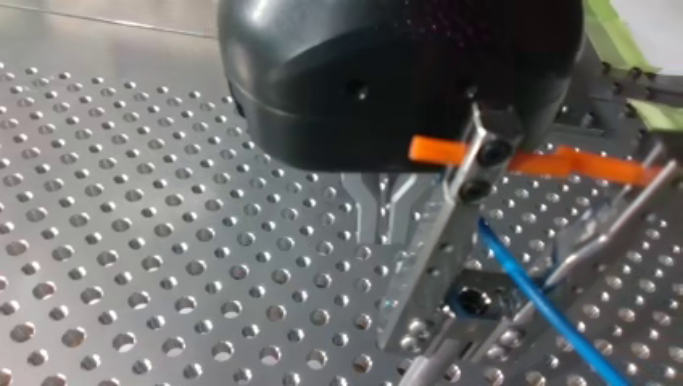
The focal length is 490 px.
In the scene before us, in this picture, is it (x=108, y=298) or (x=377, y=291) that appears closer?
(x=108, y=298)

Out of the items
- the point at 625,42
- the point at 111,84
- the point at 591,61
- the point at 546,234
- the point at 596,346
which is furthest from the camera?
the point at 625,42

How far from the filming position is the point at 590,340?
0.794 ft

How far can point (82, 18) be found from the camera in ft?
1.147

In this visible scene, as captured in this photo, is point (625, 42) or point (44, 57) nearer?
point (44, 57)

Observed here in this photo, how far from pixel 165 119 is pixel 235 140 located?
0.046 m

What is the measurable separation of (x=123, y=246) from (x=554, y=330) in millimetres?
213

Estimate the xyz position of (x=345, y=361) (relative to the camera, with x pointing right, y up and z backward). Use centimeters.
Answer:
(-0.1, -6.7, -21.4)

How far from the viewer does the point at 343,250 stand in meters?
0.253

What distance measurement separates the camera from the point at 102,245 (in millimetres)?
232

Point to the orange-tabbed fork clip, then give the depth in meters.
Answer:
[580, 164], 0.072 meters

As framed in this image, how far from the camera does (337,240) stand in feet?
0.840

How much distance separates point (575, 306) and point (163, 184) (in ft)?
0.744

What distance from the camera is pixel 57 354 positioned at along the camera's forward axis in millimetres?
196

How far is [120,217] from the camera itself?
0.244 m

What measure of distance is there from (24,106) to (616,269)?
1.148 feet

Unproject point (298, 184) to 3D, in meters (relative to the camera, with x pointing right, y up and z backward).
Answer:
(-0.028, 0.014, -0.278)

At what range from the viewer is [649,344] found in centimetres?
24.5
